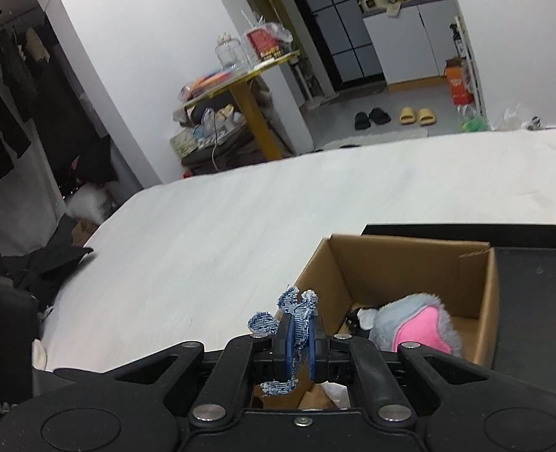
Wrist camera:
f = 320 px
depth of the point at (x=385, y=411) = 0.06 m.
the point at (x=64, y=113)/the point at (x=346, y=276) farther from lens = The point at (x=64, y=113).
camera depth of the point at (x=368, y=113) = 2.04 m.
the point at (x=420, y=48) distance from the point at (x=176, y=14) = 1.67 m.
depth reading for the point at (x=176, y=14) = 1.39 m.
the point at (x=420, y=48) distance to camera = 1.89 m.
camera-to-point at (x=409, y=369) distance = 0.08 m.
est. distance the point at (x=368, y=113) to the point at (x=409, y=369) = 2.20 m.
